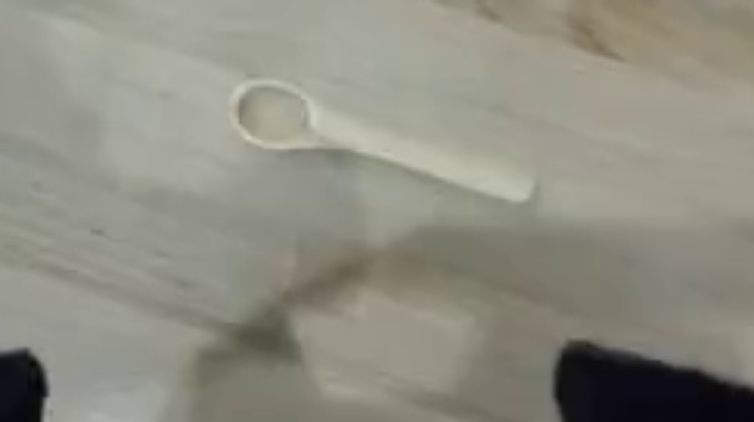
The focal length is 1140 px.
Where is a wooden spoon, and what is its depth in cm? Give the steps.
Position in the image: (377, 144)
Opposite edges: (231, 105), (525, 170)
Apparent size = √((525 - 231)² + (170 - 105)²) = 301 px
Actual size ≈ 10.7 cm
Depth = focal length · actual size / apparent size = 1140 · 10.7 / 301 = 40.5 cm
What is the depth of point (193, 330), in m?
0.41
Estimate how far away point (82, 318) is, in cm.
41.0
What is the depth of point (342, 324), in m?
0.41
